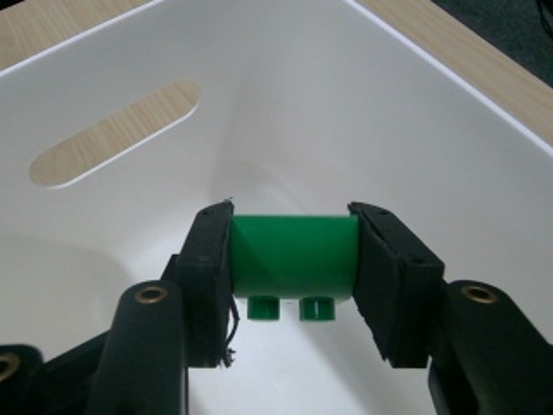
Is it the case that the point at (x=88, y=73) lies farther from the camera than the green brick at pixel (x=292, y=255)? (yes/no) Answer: yes
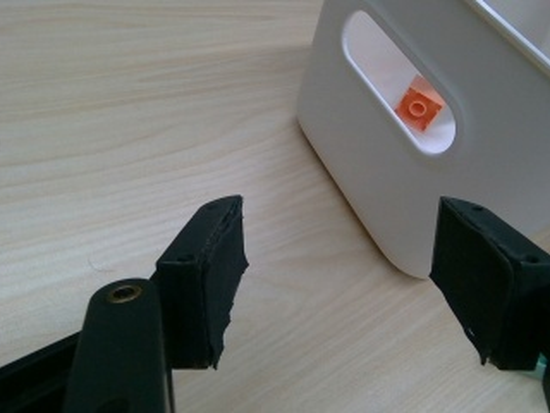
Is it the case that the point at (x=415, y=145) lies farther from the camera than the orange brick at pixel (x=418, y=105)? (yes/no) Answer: no
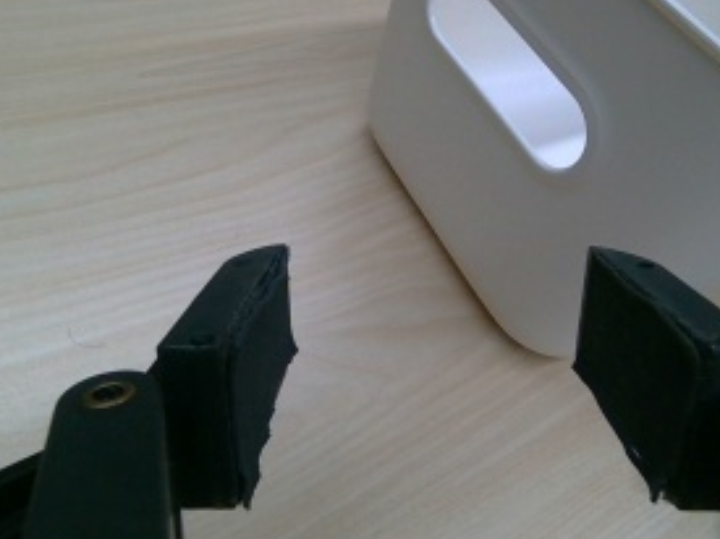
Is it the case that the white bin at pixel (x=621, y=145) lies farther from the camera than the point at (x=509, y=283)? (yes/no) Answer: no
